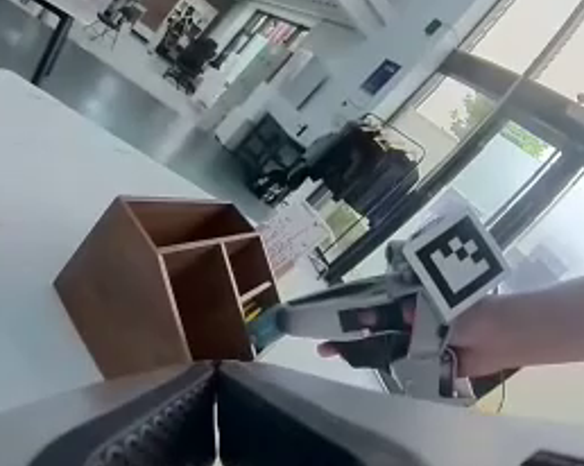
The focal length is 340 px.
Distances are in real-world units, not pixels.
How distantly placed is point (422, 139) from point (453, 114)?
44.0 cm

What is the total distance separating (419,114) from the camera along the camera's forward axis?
3805 mm

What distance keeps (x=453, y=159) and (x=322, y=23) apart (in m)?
2.99

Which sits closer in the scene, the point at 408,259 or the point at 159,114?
the point at 408,259

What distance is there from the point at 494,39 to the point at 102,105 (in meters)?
4.30

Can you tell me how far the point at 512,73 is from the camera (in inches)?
124.70

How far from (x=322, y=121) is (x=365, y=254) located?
5.627 ft

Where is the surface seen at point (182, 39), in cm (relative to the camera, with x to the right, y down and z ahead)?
(-155.7, -294.2, 448.2)

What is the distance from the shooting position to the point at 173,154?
3.01 meters

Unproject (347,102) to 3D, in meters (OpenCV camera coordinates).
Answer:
(0.701, -1.530, 3.972)

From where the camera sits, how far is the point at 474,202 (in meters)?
3.06

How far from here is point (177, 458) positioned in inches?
3.33

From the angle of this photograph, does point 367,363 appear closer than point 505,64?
Yes

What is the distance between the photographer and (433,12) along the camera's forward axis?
11.920ft

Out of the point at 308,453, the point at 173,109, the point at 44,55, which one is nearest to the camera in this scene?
the point at 308,453

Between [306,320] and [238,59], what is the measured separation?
5227 millimetres

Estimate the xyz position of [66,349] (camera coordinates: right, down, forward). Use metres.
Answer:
(-0.174, 0.099, 0.230)

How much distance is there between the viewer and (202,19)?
14.682 feet

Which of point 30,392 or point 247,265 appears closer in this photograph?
point 30,392

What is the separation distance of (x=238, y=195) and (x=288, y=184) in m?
0.64

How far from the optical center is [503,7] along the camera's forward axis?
136.25 inches

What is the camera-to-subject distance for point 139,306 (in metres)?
0.23

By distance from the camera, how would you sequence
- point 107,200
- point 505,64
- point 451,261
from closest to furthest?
point 451,261, point 107,200, point 505,64
